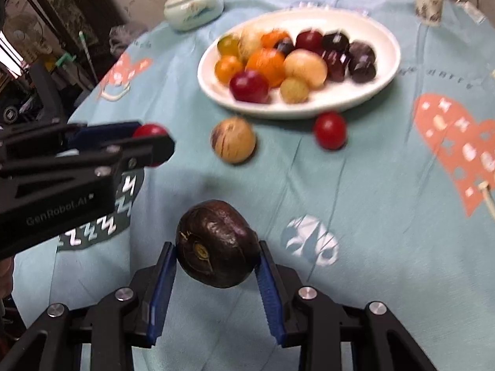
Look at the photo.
How wide should I open the fingers to get around the dark purple wrinkled fruit near column 216, row 243?
Answer:
Approx. 0.043m.
Tell me the distance from the viewpoint to the dark purple wrinkled fruit near column 216, row 243.
Answer:
Approx. 0.104m.
Measure the straight-line distance from the white plate near column 384, row 46 to the dark purple wrinkled fruit near column 216, row 243.
Answer:
Approx. 0.292m.
What's the camera depth reading for the red fruit near column 330, row 128?
Answer:
Approx. 0.181m.
